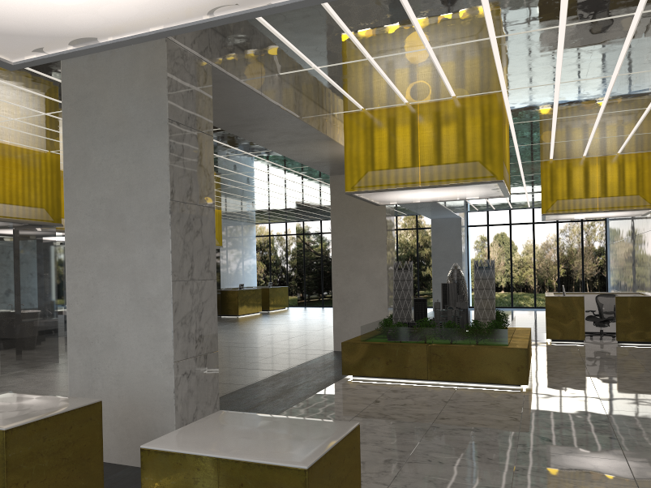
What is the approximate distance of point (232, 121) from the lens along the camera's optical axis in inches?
529

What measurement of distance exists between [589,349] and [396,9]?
1585 centimetres

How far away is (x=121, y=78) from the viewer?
8609 mm

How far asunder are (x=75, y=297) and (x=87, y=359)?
84 centimetres

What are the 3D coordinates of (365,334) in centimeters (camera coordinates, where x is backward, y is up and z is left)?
(-1644, -205, -84)

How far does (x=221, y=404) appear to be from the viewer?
41.7 feet

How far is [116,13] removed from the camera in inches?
172

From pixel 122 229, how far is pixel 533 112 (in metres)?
11.6

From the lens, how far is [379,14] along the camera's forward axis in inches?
395

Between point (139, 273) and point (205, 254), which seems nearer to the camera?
point (139, 273)

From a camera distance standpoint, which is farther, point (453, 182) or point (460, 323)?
point (460, 323)

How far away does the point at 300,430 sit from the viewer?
18.9 feet

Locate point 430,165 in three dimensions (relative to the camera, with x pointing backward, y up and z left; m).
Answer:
(-15.53, 1.60, -2.05)

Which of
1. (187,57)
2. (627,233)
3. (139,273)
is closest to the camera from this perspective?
(139,273)

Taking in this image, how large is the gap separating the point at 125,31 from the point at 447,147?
1138 centimetres

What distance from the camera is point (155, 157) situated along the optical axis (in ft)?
27.7

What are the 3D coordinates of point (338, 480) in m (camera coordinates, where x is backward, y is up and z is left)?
(-5.41, -1.80, -0.09)

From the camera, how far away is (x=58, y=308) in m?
25.8

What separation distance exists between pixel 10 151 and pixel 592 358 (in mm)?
16155

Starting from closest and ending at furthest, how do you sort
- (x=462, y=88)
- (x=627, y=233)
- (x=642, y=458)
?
1. (x=642, y=458)
2. (x=462, y=88)
3. (x=627, y=233)

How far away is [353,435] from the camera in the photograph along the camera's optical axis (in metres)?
5.92

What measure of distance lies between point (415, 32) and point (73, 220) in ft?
18.7

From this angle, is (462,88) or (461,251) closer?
(462,88)
